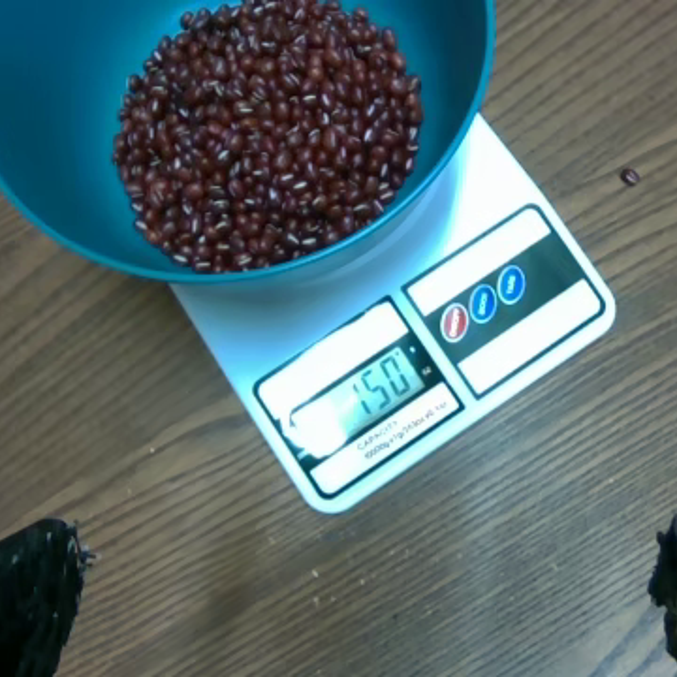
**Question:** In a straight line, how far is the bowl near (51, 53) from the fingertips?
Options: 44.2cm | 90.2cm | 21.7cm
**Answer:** 21.7cm

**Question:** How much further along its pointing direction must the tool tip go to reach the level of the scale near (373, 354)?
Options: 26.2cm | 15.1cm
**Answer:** 15.1cm

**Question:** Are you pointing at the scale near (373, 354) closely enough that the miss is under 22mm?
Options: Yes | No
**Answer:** No

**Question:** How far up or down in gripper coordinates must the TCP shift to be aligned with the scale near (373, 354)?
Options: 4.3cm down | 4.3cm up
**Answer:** 4.3cm down

